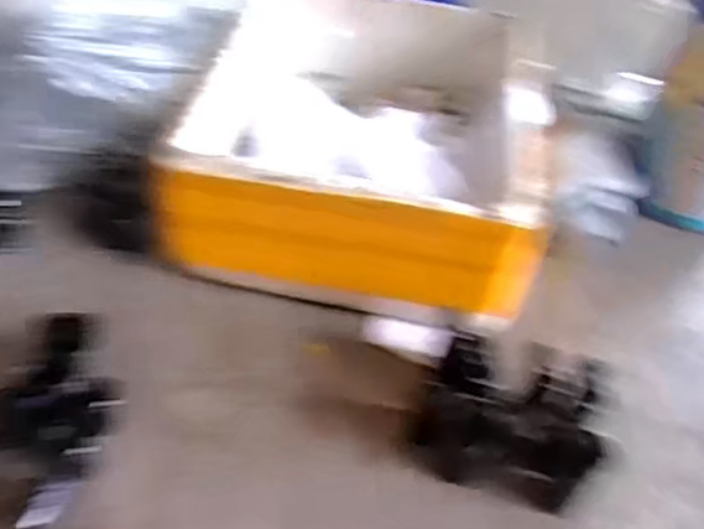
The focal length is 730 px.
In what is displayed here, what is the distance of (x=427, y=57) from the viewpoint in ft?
2.08

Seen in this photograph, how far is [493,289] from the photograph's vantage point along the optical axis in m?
0.47

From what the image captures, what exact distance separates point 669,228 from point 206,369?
1.230 feet

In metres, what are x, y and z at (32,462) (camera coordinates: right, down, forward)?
(-0.170, 0.106, 0.375)

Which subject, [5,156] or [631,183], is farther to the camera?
[631,183]

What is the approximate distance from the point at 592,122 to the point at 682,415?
0.25m

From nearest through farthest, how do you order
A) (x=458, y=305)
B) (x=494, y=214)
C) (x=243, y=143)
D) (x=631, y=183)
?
(x=494, y=214)
(x=458, y=305)
(x=243, y=143)
(x=631, y=183)

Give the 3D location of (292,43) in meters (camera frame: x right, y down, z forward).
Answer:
(-0.051, -0.186, 0.614)

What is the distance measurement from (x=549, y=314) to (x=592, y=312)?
2.8cm

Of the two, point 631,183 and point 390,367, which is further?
point 631,183

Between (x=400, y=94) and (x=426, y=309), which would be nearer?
(x=426, y=309)

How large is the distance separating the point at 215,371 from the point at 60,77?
230 millimetres

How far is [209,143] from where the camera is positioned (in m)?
0.53

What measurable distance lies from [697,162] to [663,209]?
45 millimetres

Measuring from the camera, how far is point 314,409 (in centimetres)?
44.8

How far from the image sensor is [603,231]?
59.3cm

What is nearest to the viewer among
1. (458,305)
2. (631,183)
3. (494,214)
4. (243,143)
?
(494,214)

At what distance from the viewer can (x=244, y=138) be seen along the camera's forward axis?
538mm

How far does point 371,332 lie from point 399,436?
3.19 inches

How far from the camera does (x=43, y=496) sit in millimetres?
362

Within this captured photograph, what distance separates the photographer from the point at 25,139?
1.605ft

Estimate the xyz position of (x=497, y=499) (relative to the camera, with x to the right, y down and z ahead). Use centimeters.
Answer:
(8.0, 13.0, 41.0)

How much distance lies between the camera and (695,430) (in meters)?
0.47
